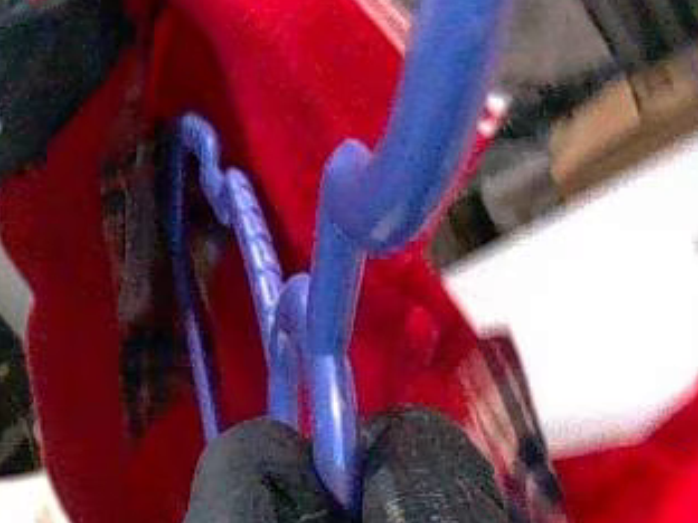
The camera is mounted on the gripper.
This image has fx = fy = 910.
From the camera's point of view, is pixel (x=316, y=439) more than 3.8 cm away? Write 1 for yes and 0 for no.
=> 1
